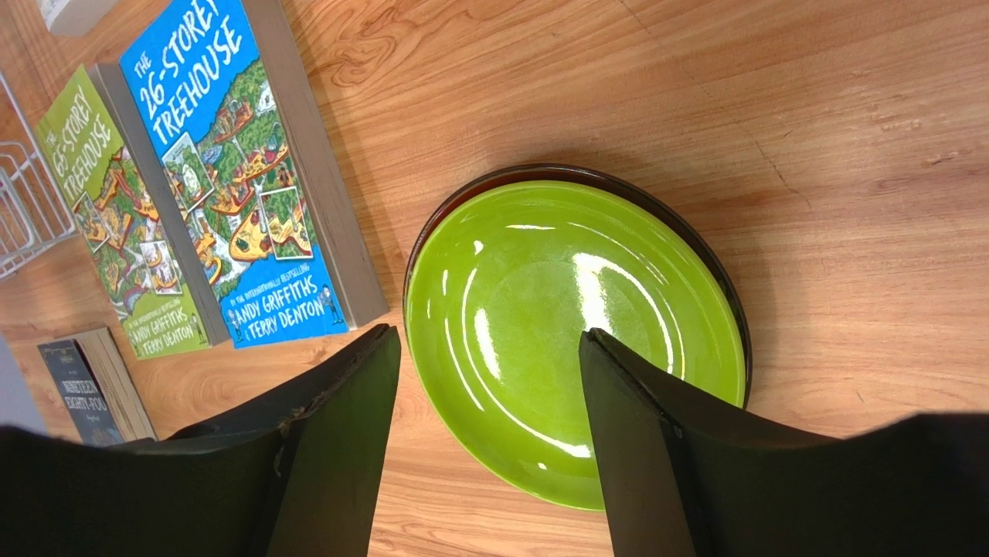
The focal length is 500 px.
Operator: Looking at a transparency of this image from its reverse side, is the green book to the right or left? Answer in JSON.
Robot: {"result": "right"}
Operator: With pixel columns counted from the left edge, is the green book's column minus the centre column negative or positive? Answer in JSON.
Robot: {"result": "negative"}
